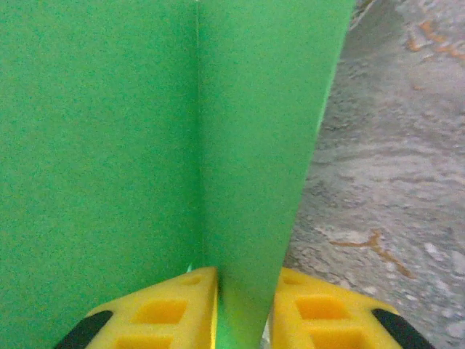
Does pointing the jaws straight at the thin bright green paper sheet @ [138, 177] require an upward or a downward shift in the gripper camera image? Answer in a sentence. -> Move the hand up.
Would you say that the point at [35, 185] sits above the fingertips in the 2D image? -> Yes.
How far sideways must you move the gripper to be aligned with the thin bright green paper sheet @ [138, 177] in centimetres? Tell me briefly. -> Should be 3.2 cm left.
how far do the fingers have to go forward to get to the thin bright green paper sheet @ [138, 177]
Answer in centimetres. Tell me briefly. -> 1.2 cm in the pointing direction.
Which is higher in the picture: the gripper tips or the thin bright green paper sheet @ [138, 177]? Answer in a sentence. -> In the picture, the thin bright green paper sheet @ [138, 177] appears higher than the gripper tips.
